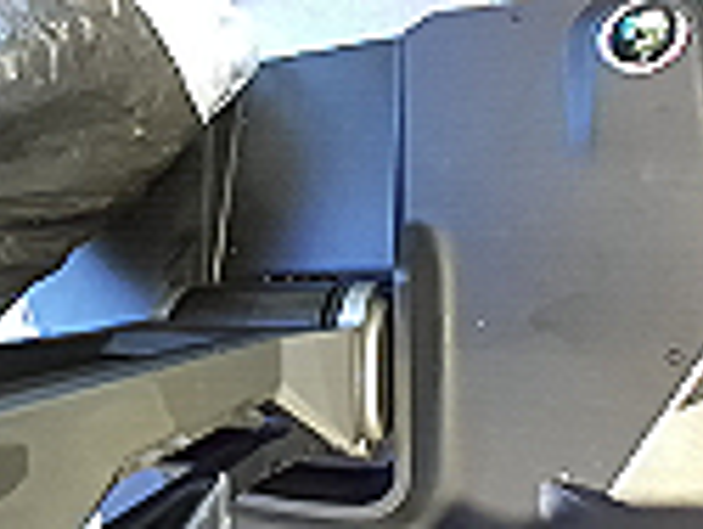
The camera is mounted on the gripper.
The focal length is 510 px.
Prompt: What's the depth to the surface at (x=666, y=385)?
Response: 36.3 cm

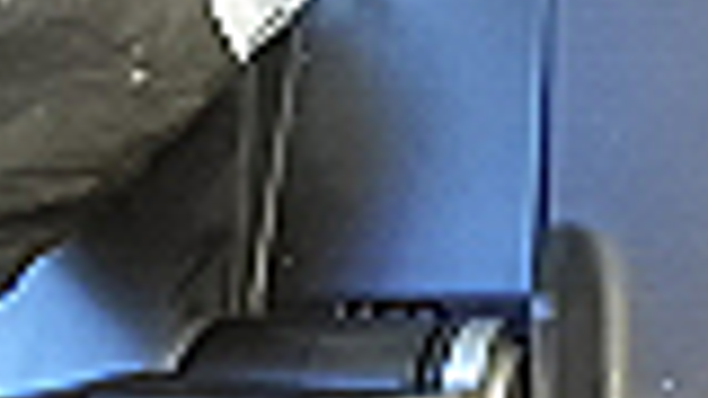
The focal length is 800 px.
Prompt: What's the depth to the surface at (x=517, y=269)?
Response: 44.0 cm

